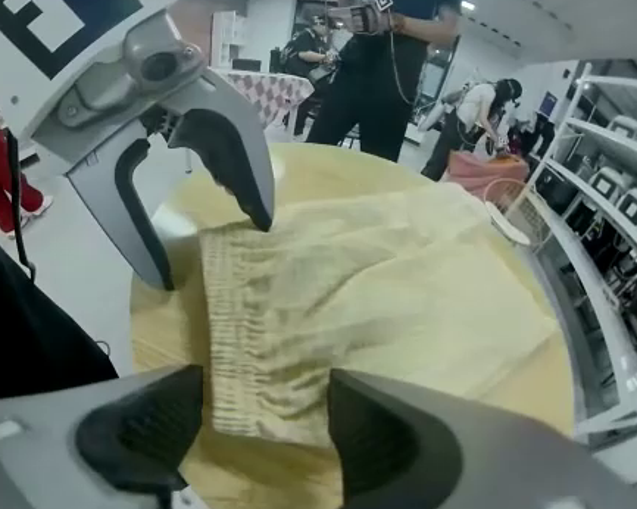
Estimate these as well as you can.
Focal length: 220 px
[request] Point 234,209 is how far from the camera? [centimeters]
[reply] 21.0 centimeters
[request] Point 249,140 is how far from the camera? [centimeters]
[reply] 11.7 centimeters
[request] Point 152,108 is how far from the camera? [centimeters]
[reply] 8.4 centimeters
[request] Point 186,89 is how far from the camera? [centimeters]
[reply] 9.0 centimeters
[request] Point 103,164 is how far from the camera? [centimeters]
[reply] 7.6 centimeters
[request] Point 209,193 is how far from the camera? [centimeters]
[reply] 21.7 centimeters
